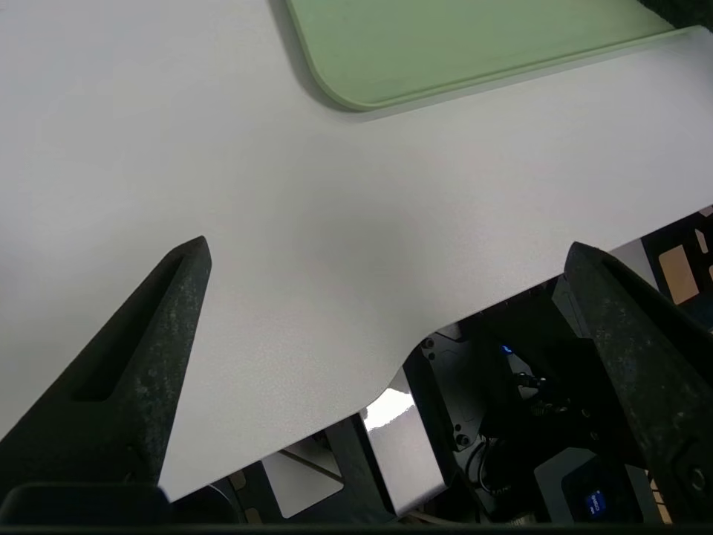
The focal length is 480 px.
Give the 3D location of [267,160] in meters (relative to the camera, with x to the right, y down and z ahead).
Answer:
(-0.051, -0.061, 0.274)

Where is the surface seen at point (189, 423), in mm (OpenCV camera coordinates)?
(-87, 81, 247)

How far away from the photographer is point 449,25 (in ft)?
1.064

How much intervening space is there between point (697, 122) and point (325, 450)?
0.416 m

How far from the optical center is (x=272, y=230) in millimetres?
271

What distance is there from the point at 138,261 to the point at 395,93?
0.184 metres

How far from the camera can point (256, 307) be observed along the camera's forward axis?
0.264 metres

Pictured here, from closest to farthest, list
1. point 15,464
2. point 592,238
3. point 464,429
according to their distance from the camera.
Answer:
1. point 15,464
2. point 592,238
3. point 464,429

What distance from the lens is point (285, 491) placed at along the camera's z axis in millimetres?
373

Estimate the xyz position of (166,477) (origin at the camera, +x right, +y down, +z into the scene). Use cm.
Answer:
(-9.7, 10.7, 24.0)

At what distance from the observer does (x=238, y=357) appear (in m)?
0.259

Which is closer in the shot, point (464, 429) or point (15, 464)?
point (15, 464)

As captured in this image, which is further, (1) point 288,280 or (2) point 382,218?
(2) point 382,218

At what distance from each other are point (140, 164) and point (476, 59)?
0.754 feet

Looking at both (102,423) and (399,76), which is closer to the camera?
(102,423)

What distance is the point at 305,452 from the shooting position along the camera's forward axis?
1.236ft

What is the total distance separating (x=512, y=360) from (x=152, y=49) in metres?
0.392

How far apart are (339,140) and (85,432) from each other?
24.6 cm

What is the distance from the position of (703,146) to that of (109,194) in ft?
1.506

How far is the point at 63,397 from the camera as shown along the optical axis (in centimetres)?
7.4

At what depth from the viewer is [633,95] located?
0.385 metres

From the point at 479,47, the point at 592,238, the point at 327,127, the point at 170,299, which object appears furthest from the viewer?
the point at 592,238

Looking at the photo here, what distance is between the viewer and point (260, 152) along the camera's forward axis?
273 mm
